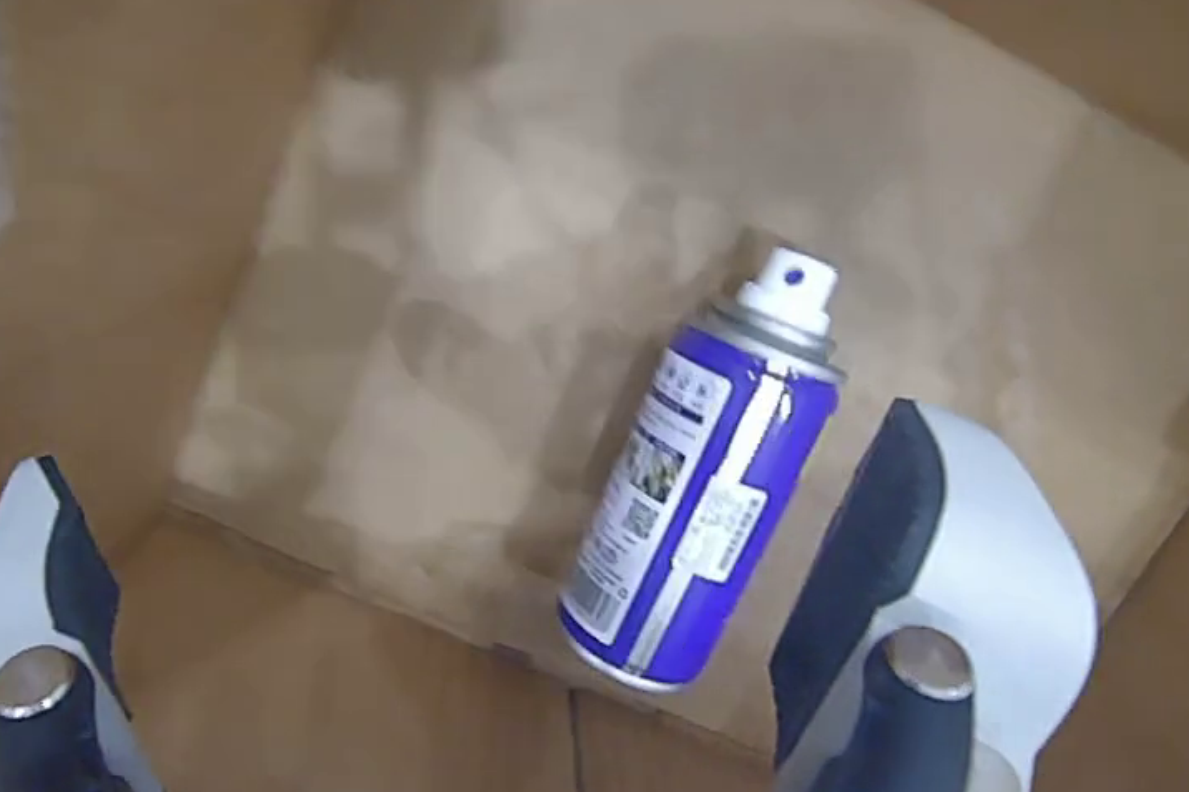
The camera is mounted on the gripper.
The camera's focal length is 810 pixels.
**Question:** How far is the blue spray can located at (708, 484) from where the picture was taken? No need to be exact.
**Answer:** around 192 millimetres

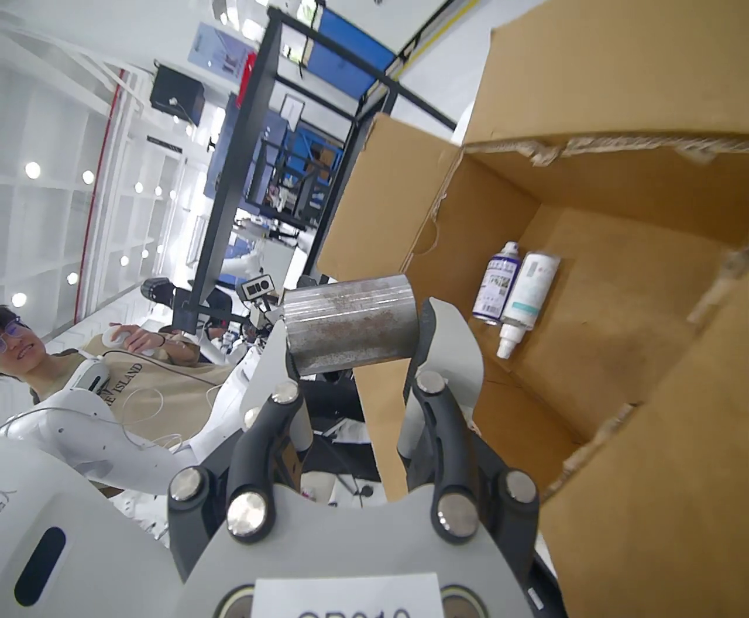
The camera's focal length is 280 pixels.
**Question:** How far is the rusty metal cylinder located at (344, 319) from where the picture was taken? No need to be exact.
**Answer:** around 107 millimetres

